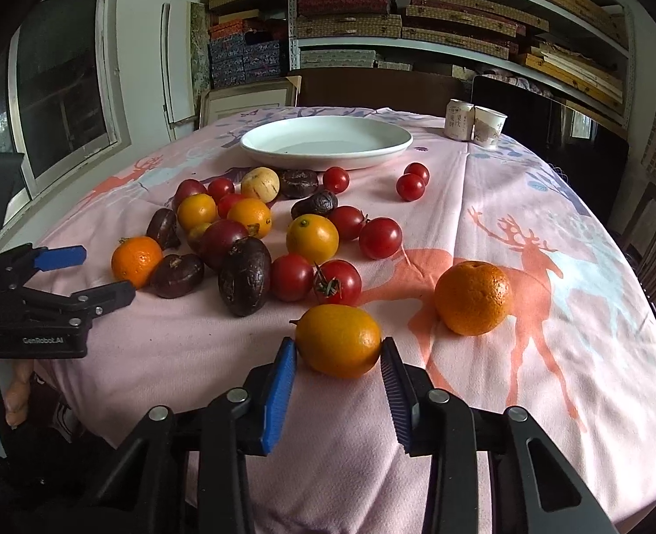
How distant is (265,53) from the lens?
1.194m

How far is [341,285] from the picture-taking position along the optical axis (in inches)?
5.92

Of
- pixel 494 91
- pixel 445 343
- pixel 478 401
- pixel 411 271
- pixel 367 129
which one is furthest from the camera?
pixel 494 91

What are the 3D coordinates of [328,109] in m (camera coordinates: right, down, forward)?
(-0.003, -0.440, 0.670)

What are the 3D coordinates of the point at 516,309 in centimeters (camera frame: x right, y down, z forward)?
(13.0, 2.8, 15.3)

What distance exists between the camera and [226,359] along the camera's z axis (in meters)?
0.131

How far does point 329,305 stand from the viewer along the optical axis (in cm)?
12.5

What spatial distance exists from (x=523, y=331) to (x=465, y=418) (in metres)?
0.119

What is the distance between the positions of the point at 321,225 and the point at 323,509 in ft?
0.527

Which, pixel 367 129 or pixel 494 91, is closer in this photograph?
pixel 367 129

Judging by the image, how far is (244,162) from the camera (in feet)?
1.244

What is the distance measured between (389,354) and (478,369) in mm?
63

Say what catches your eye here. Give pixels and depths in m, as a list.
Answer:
- can (459, 120): 0.467 m
- white plate (329, 146): 0.403 m
- yellow-orange citrus (338, 340): 0.110 m

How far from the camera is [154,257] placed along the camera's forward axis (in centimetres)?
17.6

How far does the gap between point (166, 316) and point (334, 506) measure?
0.148m

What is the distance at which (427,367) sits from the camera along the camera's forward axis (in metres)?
0.126

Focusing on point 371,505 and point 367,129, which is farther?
point 367,129

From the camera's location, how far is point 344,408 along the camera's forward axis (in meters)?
0.109
